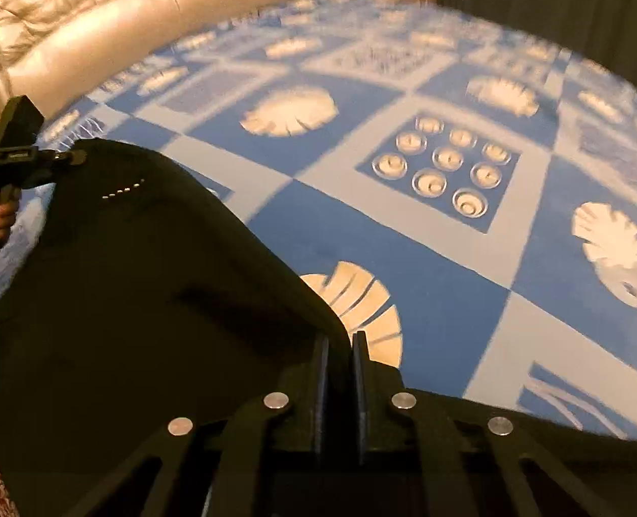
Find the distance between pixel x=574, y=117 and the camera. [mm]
Roughly 408 millimeters.
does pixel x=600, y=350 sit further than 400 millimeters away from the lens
No.
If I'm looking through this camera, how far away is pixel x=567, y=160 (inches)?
Roughly 13.1 inches.
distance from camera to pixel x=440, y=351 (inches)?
Roughly 8.5 inches.
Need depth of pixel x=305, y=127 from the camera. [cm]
Roughly 39.0 centimeters.
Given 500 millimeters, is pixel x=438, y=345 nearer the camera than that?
Yes.
